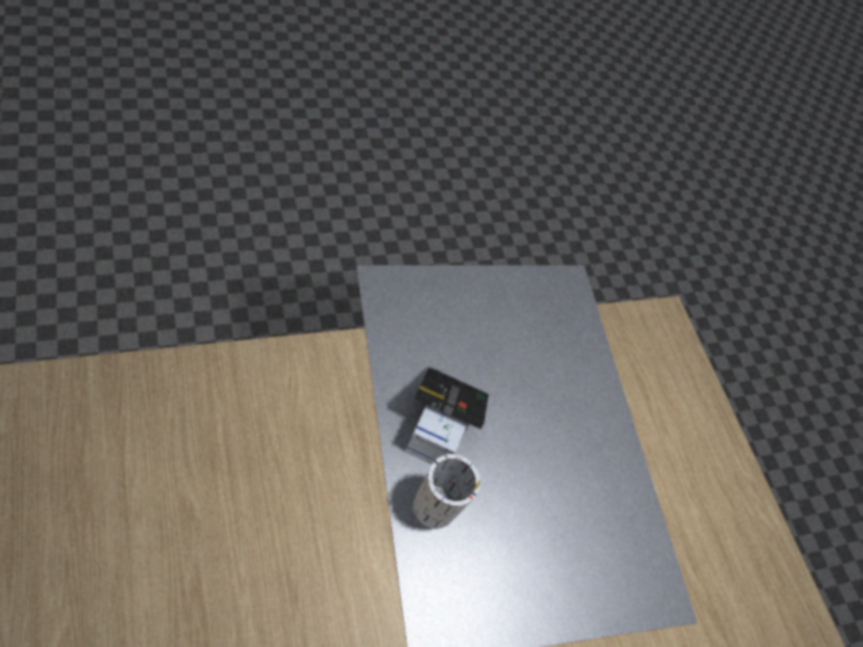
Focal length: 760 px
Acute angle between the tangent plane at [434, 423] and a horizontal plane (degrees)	0
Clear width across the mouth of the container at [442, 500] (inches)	2.0
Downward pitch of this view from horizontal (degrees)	56
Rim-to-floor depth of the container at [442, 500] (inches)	3.5
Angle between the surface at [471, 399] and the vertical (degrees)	49
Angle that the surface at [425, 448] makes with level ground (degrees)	90
